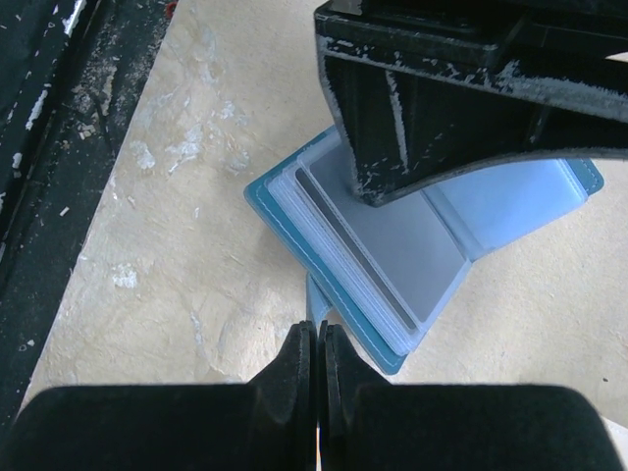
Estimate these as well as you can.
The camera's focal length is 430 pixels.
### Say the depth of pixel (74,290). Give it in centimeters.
around 19.9 centimeters

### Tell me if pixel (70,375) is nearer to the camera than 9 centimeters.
no

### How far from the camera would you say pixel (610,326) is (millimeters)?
around 249 millimeters

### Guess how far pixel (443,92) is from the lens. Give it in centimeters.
around 12.2 centimeters

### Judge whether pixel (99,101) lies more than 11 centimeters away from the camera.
yes

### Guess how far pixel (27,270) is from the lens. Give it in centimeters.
around 21.1 centimeters

